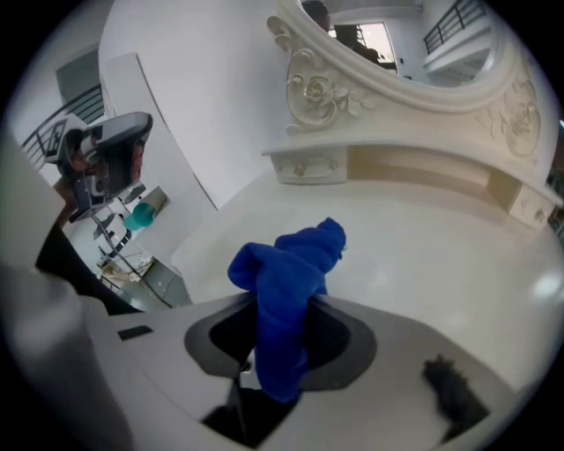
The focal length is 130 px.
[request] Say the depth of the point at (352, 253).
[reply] Approximately 14.7cm
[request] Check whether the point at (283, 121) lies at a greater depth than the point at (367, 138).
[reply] Yes
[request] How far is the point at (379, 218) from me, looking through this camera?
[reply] Approximately 16.7cm
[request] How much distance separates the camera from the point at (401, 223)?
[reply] Approximately 14.9cm
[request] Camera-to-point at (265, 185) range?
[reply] Approximately 36.0cm
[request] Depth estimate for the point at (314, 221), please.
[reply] Approximately 20.4cm
